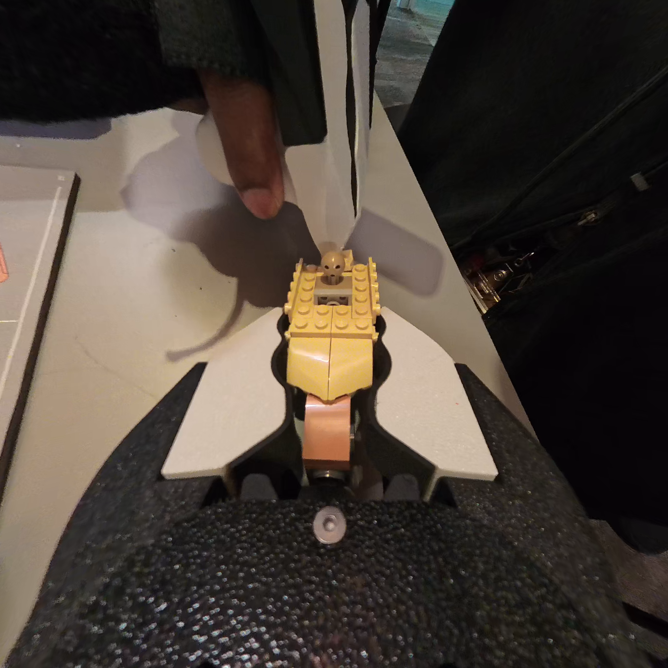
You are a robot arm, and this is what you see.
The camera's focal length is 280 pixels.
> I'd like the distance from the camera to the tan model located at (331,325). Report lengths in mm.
110 millimeters
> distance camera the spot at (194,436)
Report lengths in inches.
2.7 inches
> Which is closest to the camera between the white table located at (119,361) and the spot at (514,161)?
the white table located at (119,361)
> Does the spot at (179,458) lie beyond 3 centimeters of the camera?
yep
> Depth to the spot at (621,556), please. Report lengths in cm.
100.1 centimeters
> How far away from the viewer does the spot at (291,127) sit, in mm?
86 millimeters
